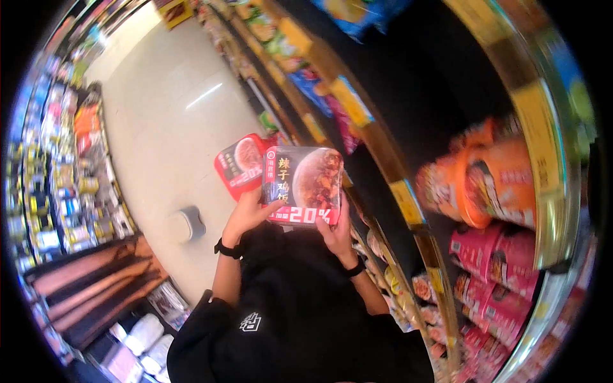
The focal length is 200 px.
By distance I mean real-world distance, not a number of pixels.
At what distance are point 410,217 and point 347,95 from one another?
23.8cm

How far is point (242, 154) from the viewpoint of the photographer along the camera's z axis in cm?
77.1

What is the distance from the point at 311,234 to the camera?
53.4 cm

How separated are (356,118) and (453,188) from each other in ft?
0.618

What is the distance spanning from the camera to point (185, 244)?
1232 millimetres

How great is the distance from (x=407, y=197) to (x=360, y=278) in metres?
0.226

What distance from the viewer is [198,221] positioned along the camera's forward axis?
4.292 ft

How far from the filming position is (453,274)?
1.054 ft

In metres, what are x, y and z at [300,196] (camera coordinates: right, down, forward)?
(-0.009, 0.019, 0.416)

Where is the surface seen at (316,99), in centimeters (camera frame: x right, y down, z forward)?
(3.3, -23.9, 49.2)

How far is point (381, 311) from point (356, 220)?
0.463m

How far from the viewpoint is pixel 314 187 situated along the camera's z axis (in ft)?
1.347

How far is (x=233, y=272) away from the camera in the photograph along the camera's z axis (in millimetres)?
384

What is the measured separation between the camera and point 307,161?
1.338ft

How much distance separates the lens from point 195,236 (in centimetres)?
126.8

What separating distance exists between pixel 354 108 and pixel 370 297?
401mm

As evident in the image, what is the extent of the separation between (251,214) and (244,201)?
30 mm

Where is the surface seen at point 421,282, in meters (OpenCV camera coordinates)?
(0.396, 0.323, 0.520)
